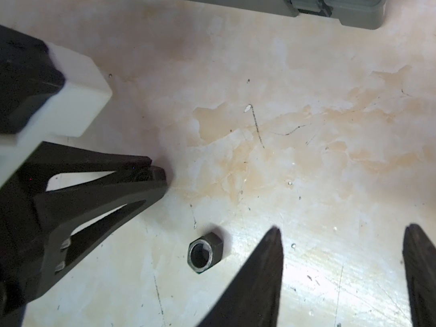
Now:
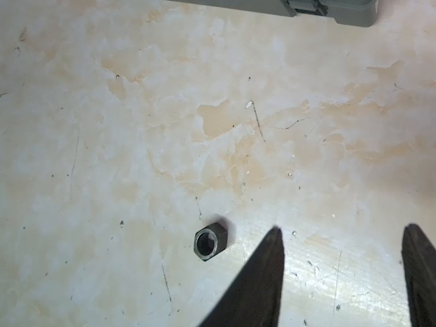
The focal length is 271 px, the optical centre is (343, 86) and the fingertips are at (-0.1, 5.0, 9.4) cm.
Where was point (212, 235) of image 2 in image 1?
[207, 246]
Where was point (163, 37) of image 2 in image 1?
[159, 35]
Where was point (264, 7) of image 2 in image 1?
[265, 6]
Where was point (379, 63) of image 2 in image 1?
[385, 68]
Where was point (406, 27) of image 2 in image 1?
[414, 30]
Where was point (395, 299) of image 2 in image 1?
[399, 319]
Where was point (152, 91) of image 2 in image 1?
[146, 92]
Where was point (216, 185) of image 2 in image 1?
[211, 193]
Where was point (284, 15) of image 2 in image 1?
[286, 15]
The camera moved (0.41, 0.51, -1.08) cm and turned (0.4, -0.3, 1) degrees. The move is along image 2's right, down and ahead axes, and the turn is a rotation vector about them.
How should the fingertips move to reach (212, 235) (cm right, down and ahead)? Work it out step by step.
In image 1: (207, 246)
Lens distortion: small
Without the rotation = (207, 246) rotated by (-0.4, 0.3, -1) degrees = (211, 250)
Parallax in y = 250 - 235 = 15 px
Pixels from centre = 250 - 86 = 164 px
Depth = (focal length × move down - pixels from centre × move ahead) / parallax = (271 × 0.51 - 164 × (-1.08)) / 15 = (138.21 - (-177.12)) / 15 = 315.33 / 15 = 21.0 cm
Right of the camera ≈ -10.2 cm
Down from the camera ≈ 10.9 cm
Offset = (right, down, depth) - fingertips = (-10.2, 10.9, 21.0) - (-0.1, 5.0, 9.4) = (-10.1, 5.9, 11.6) cm
Is that point where the fingertips would close? no
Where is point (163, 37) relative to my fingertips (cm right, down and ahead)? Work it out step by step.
In image 1: (159, 35)
Lens distortion: small
Without the rotation = (159, 35) rotated by (-0.4, 0.3, -1) degrees = (160, 40)
Parallax in x = 160 - 163 = -3 px, too small to triangulate
Depth ≈ 25.9 cm
Right of the camera ≈ -17.2 cm
Down from the camera ≈ -4.4 cm
Offset = (right, down, depth) - fingertips = (-17.2, -4.4, 25.9) - (-0.1, 5.0, 9.4) = (-17.1, -9.4, 16.5) cm
Is that point where the fingertips would close? no
